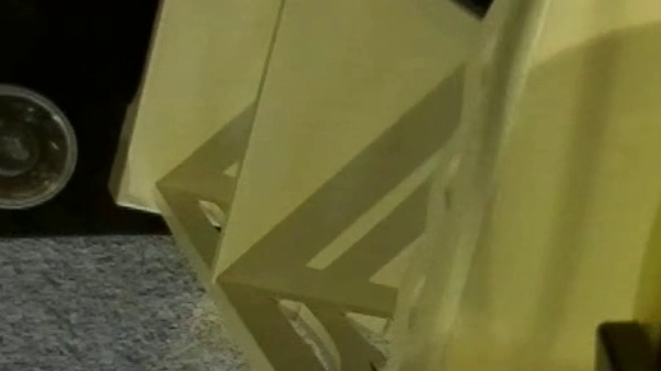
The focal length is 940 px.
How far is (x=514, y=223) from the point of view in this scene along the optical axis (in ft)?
0.729

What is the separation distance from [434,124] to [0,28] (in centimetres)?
47.7

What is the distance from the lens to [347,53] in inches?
21.74

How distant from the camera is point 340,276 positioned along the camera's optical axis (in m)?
0.575

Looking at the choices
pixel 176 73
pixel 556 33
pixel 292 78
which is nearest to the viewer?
pixel 556 33

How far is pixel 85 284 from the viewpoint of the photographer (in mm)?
1361

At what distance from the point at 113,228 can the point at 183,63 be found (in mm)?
196

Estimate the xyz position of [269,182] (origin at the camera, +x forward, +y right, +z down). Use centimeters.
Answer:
(55.4, -3.4, -0.1)

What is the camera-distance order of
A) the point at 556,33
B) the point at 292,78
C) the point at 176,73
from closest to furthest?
the point at 556,33 → the point at 292,78 → the point at 176,73

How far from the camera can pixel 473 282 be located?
0.731ft

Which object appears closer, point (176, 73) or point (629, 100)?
point (629, 100)

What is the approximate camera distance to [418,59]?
562 millimetres

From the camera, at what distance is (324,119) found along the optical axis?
1.824 feet

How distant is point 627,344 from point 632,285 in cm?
8.4

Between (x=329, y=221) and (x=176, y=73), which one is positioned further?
(x=176, y=73)

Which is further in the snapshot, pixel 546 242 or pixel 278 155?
pixel 278 155

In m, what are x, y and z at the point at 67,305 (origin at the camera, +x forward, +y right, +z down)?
(1.360, -0.358, 0.169)

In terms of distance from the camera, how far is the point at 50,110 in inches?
30.15

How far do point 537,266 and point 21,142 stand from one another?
1.994ft

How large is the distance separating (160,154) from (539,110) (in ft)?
2.185

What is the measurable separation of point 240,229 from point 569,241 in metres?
0.347

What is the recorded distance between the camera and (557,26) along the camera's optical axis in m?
0.219

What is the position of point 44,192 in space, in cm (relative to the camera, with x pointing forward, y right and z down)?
(77.4, -21.7, 0.8)
